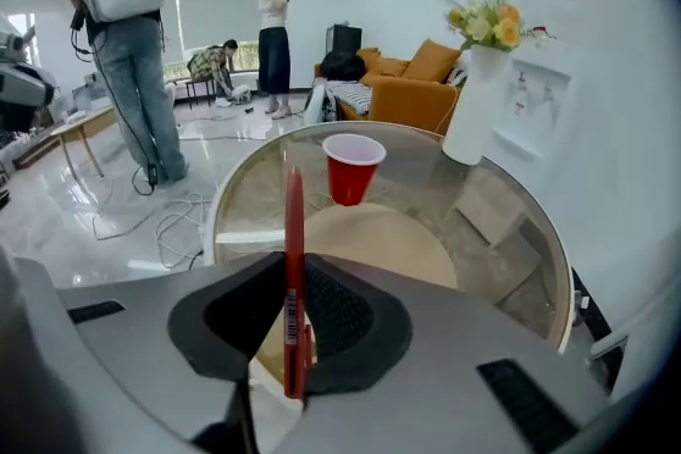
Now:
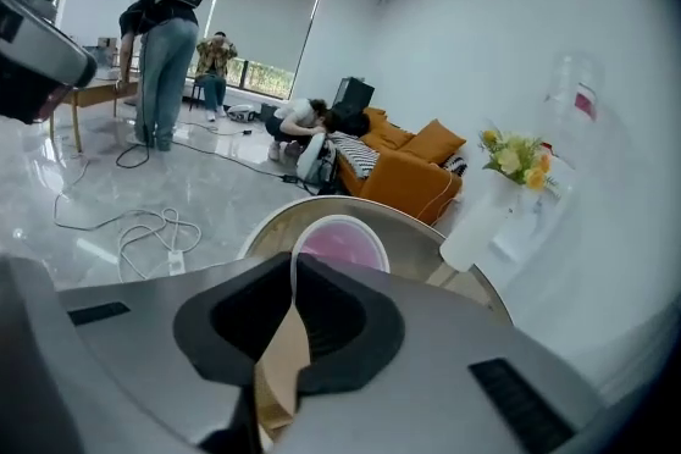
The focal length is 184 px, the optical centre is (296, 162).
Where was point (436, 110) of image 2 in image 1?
[425, 31]
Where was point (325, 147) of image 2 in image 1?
[325, 98]
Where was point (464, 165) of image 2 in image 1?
[465, 76]
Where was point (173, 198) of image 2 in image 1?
[194, 184]
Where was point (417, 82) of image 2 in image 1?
[400, 8]
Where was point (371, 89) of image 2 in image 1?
[358, 31]
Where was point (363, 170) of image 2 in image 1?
[363, 106]
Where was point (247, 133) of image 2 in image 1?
[249, 111]
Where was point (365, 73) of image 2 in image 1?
[347, 18]
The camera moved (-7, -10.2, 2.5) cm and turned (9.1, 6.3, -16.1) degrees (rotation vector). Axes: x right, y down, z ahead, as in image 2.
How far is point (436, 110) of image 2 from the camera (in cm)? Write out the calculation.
In image 1: (425, 31)
Lens distortion: too large to triangulate
Depth by eye ≈ 126.8 cm
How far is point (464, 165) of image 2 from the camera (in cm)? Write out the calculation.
In image 1: (465, 76)
Lens distortion: too large to triangulate
Depth by eye ≈ 95.8 cm
